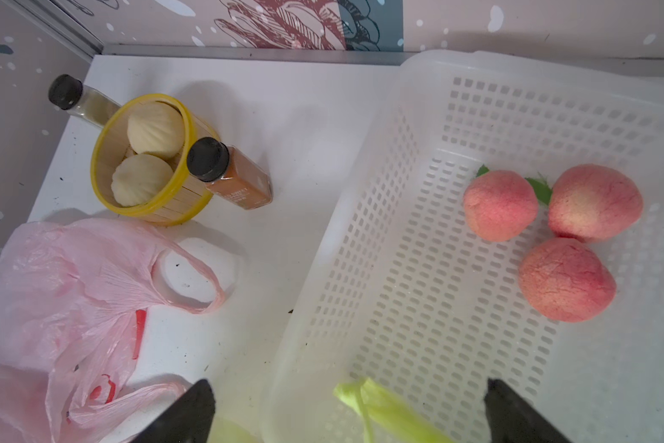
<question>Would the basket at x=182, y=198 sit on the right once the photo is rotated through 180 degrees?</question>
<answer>yes</answer>
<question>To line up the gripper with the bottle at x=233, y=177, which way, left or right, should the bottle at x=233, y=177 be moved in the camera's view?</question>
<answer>right</answer>
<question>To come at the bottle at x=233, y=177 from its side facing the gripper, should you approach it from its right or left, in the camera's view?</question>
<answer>right</answer>
